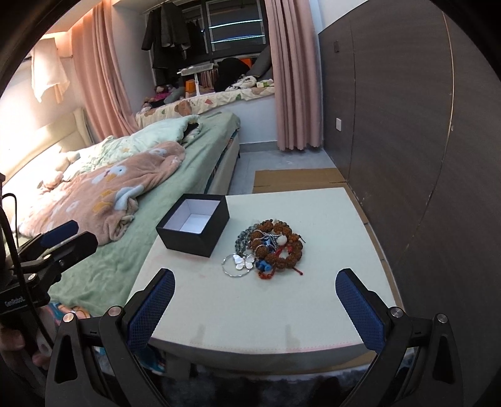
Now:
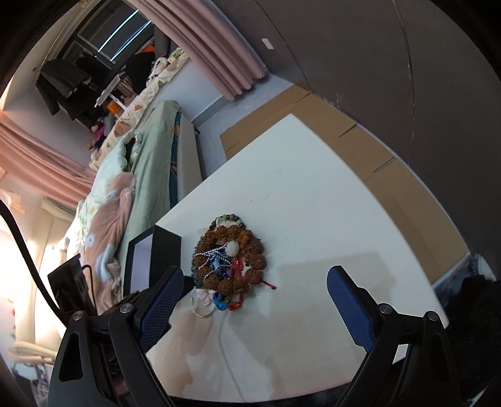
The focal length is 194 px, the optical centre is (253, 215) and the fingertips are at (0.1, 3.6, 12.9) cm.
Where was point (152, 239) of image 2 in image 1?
[217, 205]
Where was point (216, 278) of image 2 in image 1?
[266, 250]
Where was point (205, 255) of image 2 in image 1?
[263, 233]
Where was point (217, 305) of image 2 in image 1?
[259, 268]
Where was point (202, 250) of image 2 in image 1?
[262, 230]
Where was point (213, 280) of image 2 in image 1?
[264, 250]
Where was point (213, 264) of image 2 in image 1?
[266, 242]
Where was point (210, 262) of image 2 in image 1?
[264, 240]
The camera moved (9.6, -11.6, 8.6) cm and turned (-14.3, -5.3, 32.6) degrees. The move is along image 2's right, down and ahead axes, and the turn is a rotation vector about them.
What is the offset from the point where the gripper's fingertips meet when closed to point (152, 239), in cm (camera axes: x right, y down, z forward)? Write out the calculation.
Same point in image 1: (217, 205)
Lens distortion: too large to triangulate
Depth: about 27.0 cm
Right of the camera: about -15.7 cm
Down from the camera: about 3.8 cm
From the fingertips = (right, down, depth) - fingertips = (-15.7, 3.8, 27.0) - (0.1, 3.6, 12.9) = (-15.8, 0.2, 14.1) cm
Would closing now pinch that exact spot? no
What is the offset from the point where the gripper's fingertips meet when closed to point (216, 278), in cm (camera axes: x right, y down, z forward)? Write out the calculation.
Same point in image 1: (266, 250)
Lens distortion: small
Corrected for the turn = (266, 250) rotated by (14.3, 5.3, -32.6) degrees = (287, 186)
Shift in y = 186 - 278 = -92 px
Pixels from centre = 186 - 215 = -29 px
Depth = (focal length * move down - pixels from centre * move ahead) / shift = (194 * (-11.6) - (-29) * 8.6) / (-92) = (-2250.4 - (-249.4)) / (-92) = -2001 / (-92) = 21.8 cm
Right of the camera: about -4.4 cm
Down from the camera: about 7.4 cm
From the fingertips = (right, down, depth) - fingertips = (-4.4, 7.4, 21.8) - (0.1, 3.6, 12.9) = (-4.5, 3.8, 8.9) cm
Would closing now pinch that exact spot? no
